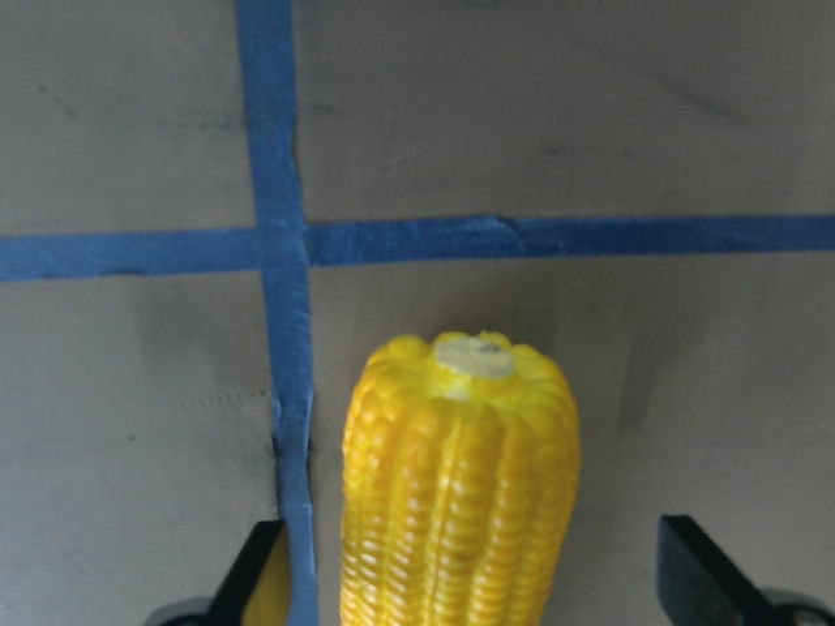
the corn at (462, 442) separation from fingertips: 5.8 cm
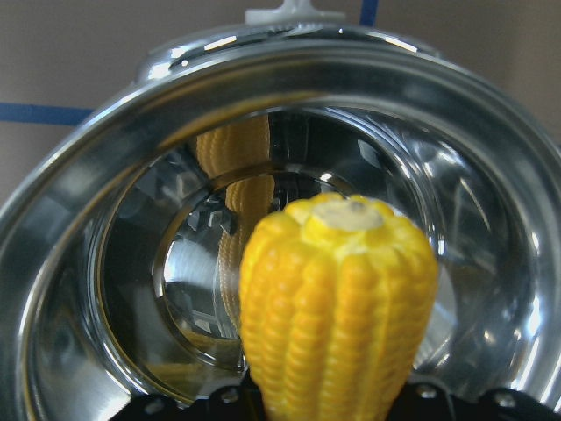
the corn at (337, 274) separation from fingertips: 8.0 cm
